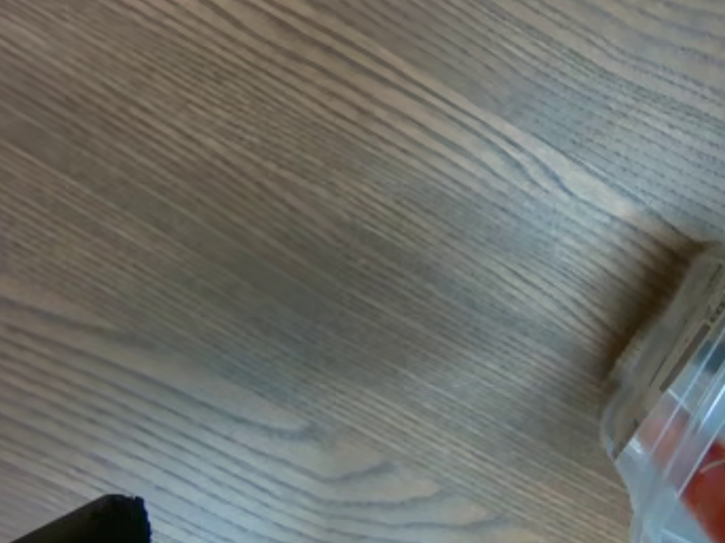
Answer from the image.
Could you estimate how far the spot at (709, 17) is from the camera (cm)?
27.9cm

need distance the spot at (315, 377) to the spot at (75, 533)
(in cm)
23.2cm

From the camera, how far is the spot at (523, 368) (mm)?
308mm

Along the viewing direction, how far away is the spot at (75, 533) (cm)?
8.5cm

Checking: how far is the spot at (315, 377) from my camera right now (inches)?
12.4in

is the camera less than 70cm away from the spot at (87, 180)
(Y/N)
Y

